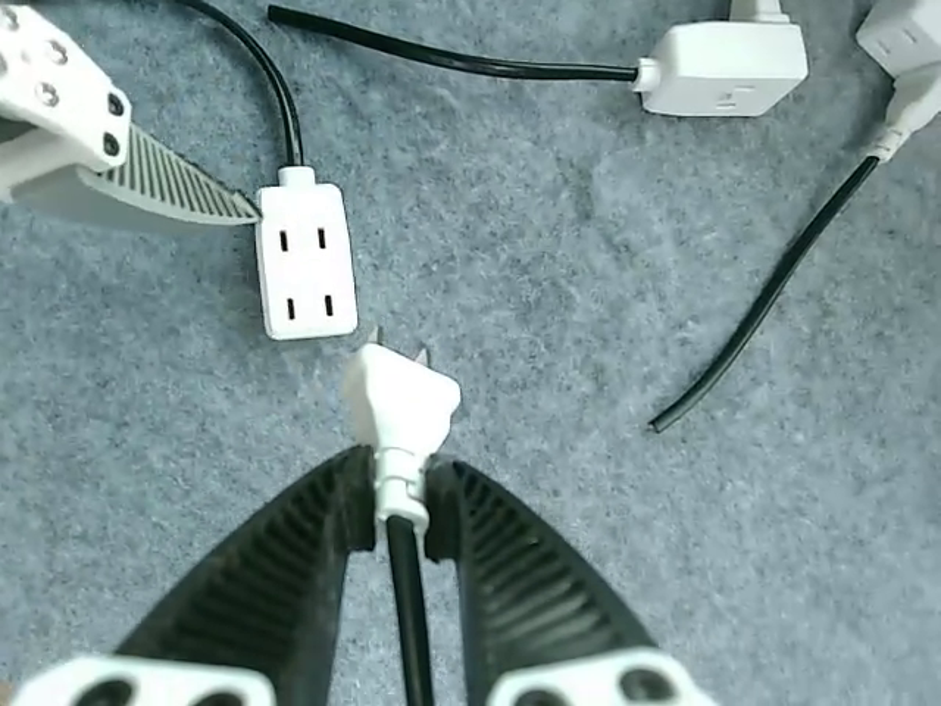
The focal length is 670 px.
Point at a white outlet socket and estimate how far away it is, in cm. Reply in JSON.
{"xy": [306, 269], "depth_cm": 22.4}
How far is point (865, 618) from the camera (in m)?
0.275
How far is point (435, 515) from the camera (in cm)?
11.9
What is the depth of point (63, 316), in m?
0.233
